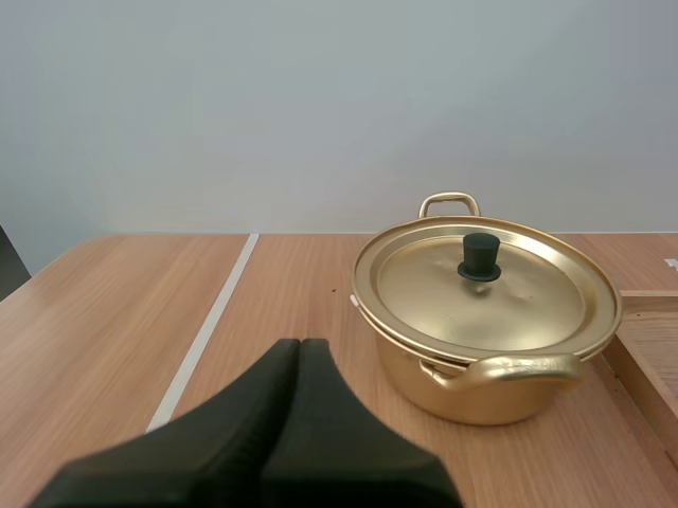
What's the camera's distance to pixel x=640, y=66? about 377 mm
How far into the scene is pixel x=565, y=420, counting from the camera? about 262 mm
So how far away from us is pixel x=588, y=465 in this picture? about 235 mm
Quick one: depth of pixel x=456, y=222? about 343 mm
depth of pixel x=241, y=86 about 412 mm
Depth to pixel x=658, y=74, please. about 380 mm
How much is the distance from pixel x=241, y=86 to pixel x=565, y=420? about 399 mm
